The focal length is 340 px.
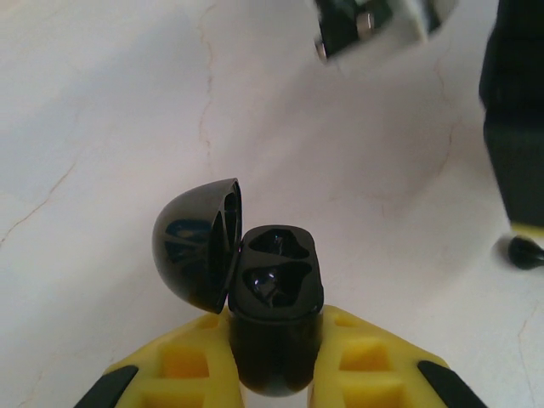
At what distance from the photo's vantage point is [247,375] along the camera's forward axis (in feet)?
0.223

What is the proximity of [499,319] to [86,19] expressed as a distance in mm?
434

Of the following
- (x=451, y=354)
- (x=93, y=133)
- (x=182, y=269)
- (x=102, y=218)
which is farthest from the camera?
(x=93, y=133)

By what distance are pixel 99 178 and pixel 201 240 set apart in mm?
209

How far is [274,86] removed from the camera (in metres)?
0.247

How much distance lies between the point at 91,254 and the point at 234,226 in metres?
0.161

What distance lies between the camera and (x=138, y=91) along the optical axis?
27.5 centimetres

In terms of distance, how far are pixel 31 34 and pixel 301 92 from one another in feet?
1.050

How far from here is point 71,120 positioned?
0.906 feet

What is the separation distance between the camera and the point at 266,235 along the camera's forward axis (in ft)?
0.316

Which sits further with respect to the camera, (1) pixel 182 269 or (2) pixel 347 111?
(2) pixel 347 111

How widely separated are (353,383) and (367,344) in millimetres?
13

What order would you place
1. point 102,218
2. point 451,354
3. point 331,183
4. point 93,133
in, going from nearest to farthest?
1. point 451,354
2. point 331,183
3. point 102,218
4. point 93,133

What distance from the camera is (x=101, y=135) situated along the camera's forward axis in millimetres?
260

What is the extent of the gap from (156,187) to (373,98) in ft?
0.518

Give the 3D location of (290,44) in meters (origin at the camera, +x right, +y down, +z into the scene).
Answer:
(0.014, -0.125, 0.265)

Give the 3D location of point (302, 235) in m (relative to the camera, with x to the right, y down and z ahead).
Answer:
(0.008, 0.010, 0.095)

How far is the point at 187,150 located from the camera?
235 mm

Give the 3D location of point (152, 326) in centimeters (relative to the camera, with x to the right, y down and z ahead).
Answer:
(-6.6, 6.8, 18.2)

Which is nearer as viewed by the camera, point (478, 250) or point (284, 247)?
point (284, 247)

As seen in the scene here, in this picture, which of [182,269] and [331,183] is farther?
[331,183]

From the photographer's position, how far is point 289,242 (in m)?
0.095

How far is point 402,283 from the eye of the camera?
166 mm
